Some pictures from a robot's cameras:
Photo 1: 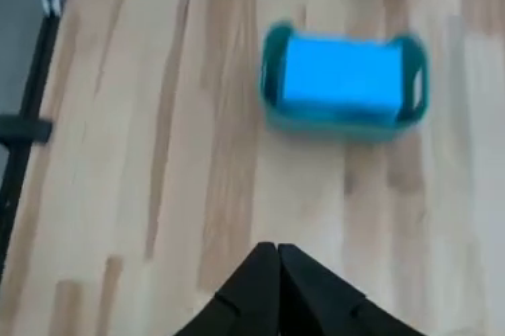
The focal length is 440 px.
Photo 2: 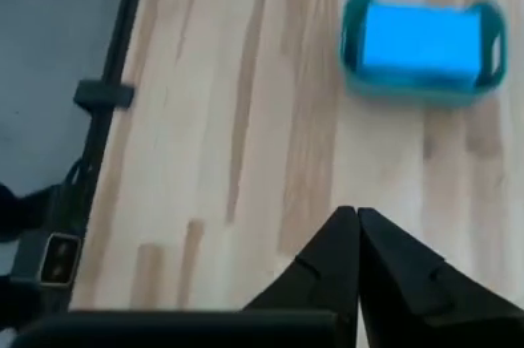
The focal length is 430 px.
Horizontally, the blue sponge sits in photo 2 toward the right.
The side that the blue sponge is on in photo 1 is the right.
